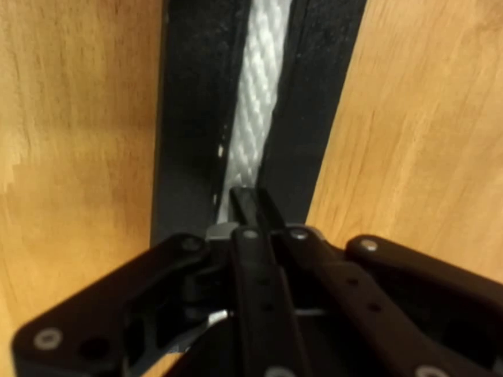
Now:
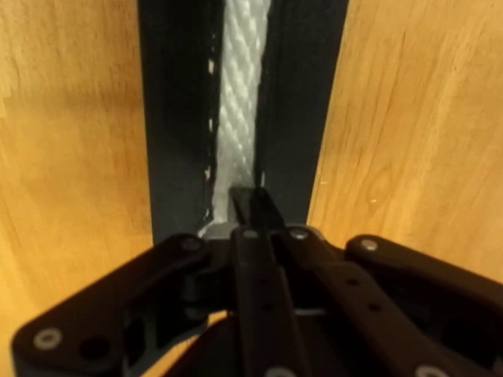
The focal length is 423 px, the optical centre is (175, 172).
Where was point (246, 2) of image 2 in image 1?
[255, 102]
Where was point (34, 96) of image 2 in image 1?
[43, 163]
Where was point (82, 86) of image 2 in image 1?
[89, 154]
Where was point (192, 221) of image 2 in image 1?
hidden
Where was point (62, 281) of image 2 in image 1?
hidden
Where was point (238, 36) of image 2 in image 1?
[247, 129]
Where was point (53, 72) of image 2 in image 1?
[63, 142]
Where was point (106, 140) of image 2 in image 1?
[109, 202]
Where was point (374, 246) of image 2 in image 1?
on the gripper
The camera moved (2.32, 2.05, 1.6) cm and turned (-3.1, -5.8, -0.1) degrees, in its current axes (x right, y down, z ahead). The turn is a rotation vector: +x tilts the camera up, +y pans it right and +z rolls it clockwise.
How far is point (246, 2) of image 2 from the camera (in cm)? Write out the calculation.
Match in image 1: (255, 102)
Lens distortion: small
Without the rotation = (255, 102) rotated by (3.1, 5.8, 0.1) degrees = (302, 76)
Parallax in y = 76 - 2 = 74 px
Pixels from centre = 76 - 172 = -96 px
Depth = (focal length × move down - pixels from centre × move ahead) / parallax = (423 × 2.05 - (-96) × 1.6) / 74 = (867.15 - (-153.6)) / 74 = 1020.75 / 74 = 13.8 cm
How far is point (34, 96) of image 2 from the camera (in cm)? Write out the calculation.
Match in image 1: (43, 163)
Lens distortion: small
Without the rotation = (43, 163) rotated by (3.1, 5.8, 0.1) degrees = (88, 140)
Parallax in x = 88 - 34 = 54 px
Pixels from centre = 88 - 175 = -87 px
Depth = (focal length × move right - pixels from centre × move ahead) / parallax = (423 × 2.32 - (-87) × 1.6) / 54 = (981.36 - (-139.2)) / 54 = 1120.56 / 54 = 20.8 cm
